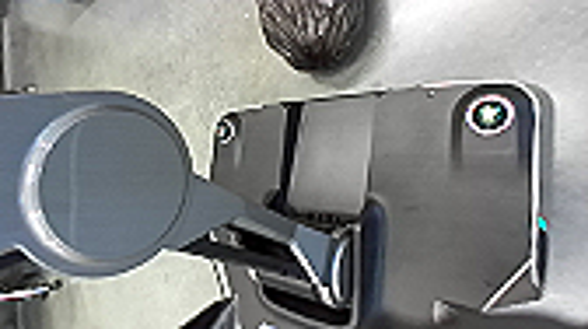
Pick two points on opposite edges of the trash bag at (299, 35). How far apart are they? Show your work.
Physical span ~ 21.7 cm
Endpoints: (267, 35), (355, 35)
Span in pixels = 355 - 267 = 88 px
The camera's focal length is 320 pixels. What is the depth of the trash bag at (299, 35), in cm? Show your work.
Depth = focal length * physical span / span in pixels = 320 * 21.7 / 88 = 78.9 cm
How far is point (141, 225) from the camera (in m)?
0.248
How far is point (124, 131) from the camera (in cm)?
23.7
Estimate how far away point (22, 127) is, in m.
0.207
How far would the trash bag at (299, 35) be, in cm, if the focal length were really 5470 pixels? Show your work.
Depth = focal length * physical span / span in pixels = 5470 * 21.7 / 88 = 1348.9 cm
